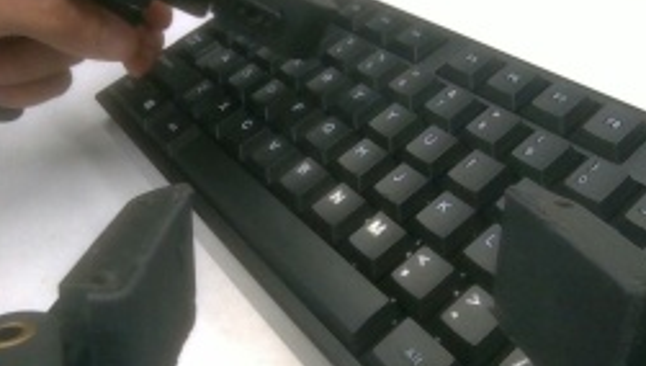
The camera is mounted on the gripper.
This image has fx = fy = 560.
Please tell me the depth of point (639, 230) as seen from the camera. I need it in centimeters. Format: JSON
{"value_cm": 15.5}
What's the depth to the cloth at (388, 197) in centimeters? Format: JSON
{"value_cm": null}
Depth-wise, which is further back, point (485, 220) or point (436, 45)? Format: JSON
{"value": "point (436, 45)"}
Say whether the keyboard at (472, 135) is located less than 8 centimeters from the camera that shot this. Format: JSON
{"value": false}
